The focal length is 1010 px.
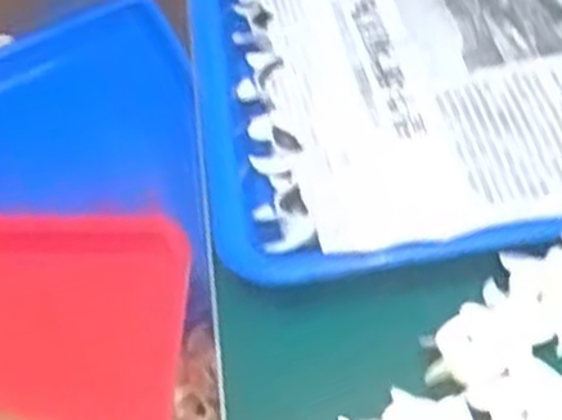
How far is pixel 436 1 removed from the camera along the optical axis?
0.523 m

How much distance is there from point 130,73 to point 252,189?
59.8 cm

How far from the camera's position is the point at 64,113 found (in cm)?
106.8

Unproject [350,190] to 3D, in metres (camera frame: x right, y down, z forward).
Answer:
(0.031, -0.008, 0.447)

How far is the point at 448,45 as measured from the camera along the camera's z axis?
1.623 feet

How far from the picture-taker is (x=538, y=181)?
0.444 meters

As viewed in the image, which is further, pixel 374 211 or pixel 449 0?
pixel 449 0

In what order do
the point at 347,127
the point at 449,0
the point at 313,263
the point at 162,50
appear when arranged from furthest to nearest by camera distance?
the point at 162,50
the point at 449,0
the point at 347,127
the point at 313,263

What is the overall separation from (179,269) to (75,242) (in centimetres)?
8.8

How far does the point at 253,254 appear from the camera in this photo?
1.407 ft

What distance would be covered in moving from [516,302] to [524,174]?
6.3 centimetres

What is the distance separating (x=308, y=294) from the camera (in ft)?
1.419

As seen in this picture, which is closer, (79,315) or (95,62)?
(79,315)

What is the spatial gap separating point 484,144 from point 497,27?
8.2cm

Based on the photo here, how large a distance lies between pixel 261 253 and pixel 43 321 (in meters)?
0.541

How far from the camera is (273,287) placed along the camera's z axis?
42.5 centimetres

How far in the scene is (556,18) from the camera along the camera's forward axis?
0.507 meters

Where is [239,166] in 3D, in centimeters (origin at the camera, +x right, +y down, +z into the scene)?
(-1.9, -2.1, 48.6)

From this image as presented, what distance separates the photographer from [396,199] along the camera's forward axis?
0.437 m

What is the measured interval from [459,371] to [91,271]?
0.546 m

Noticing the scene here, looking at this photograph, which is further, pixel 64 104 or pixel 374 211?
pixel 64 104

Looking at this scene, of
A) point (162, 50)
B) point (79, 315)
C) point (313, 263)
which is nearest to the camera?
point (313, 263)

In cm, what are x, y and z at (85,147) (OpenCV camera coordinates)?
(-20.5, -6.8, 109.7)
